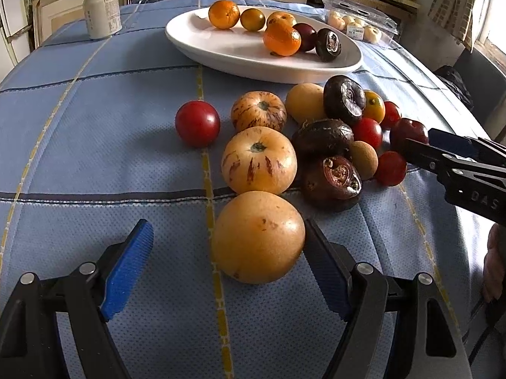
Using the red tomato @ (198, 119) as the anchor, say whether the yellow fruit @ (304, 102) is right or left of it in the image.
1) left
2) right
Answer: 2
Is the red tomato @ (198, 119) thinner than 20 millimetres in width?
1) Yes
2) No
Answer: 2
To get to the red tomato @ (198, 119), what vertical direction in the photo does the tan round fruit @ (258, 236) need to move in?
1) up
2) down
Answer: 1
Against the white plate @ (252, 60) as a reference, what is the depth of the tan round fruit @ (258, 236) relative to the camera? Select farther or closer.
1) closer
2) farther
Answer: 1
